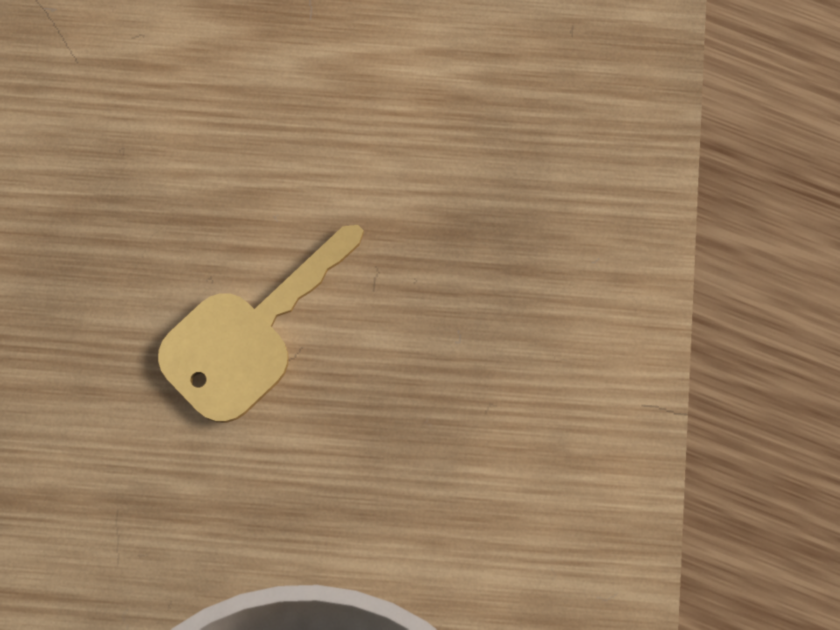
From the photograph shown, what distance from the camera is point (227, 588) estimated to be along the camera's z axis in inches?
15.61

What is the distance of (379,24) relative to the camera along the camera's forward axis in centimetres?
42.2

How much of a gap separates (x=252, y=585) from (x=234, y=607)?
2.99 inches

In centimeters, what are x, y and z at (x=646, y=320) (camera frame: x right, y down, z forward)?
(5.7, 0.1, 40.9)

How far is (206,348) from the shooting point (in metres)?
0.403

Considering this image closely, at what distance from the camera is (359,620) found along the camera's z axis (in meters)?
0.335

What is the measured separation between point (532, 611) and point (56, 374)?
132 mm

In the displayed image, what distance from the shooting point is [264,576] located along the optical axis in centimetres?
39.7

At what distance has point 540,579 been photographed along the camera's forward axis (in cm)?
39.7

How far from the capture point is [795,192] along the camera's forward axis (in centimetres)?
41.6

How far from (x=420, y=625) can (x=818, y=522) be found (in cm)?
12.7

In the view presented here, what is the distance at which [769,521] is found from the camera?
0.401 m

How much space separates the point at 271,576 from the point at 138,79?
132 millimetres

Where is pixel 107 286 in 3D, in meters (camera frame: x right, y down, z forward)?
(-0.079, -0.007, 0.409)

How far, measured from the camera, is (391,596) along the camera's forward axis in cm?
39.6

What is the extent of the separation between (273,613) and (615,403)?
0.376ft

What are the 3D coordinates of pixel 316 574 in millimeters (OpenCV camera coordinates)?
(-25, 64, 397)
